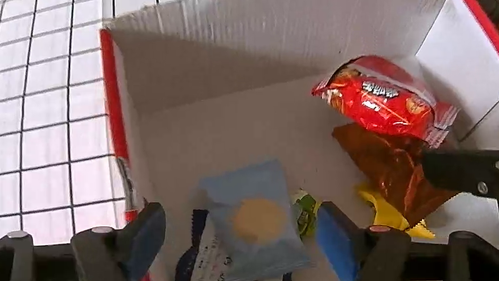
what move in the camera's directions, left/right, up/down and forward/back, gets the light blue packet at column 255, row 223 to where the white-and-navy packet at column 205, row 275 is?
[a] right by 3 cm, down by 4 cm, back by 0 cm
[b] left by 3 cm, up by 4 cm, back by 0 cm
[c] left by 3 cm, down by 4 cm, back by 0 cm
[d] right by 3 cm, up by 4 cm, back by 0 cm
c
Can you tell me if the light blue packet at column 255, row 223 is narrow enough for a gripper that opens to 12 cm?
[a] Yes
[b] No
a
